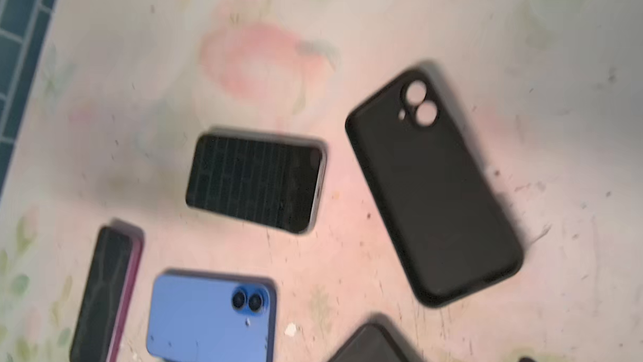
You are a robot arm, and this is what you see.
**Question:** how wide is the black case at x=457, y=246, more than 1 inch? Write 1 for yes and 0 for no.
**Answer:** 1

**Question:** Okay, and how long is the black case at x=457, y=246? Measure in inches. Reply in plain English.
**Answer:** I make the black case at x=457, y=246 about 6.0 inches.

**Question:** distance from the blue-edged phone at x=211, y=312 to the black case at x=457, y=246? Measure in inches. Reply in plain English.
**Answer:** About 8.8 inches apart.

